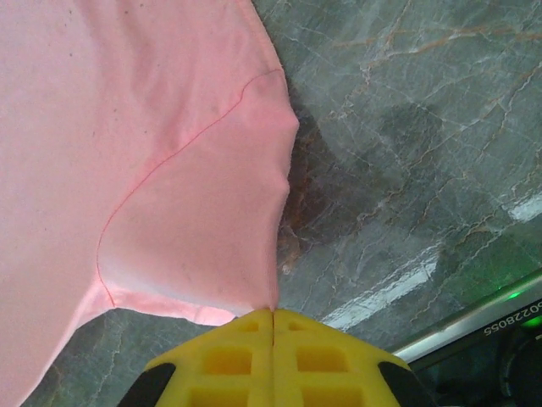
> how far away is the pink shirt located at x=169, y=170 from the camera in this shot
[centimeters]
22.4 cm
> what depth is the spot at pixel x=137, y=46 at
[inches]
8.4 in
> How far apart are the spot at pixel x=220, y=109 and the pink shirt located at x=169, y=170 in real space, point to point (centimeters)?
5.5 cm
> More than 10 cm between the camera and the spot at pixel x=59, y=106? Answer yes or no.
yes
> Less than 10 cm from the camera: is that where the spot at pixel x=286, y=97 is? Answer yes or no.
no
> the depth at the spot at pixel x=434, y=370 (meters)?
0.188 m
